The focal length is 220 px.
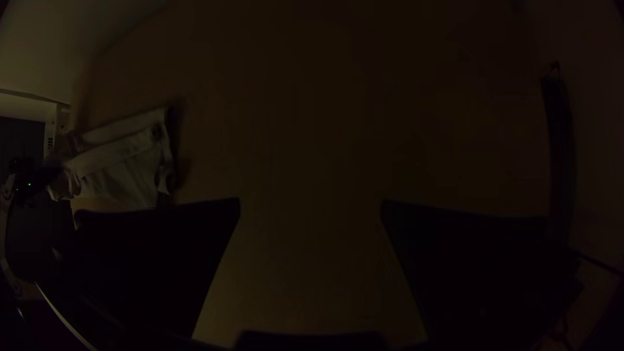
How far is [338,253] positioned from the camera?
0.23 meters

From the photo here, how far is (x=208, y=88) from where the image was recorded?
269 millimetres

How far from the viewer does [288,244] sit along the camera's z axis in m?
0.24

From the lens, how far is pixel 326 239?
0.23 metres

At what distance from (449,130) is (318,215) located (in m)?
0.17

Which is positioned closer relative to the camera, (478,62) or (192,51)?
(478,62)

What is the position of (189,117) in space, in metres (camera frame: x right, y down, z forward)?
(-0.167, -0.043, 0.273)

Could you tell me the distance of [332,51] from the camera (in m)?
0.24

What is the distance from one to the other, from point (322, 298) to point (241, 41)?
34.4 centimetres

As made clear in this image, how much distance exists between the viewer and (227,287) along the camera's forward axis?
255 millimetres

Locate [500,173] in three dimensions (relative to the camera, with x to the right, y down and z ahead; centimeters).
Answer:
(21.9, 3.0, 18.9)

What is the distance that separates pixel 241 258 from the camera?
0.25 m

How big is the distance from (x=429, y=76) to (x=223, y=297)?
1.303 ft

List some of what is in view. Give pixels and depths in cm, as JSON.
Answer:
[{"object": "t-shirt", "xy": [119, 158], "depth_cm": 29.7}]

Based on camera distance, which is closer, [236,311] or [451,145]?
[451,145]

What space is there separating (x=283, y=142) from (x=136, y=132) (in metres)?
0.27

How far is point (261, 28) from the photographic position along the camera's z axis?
257mm
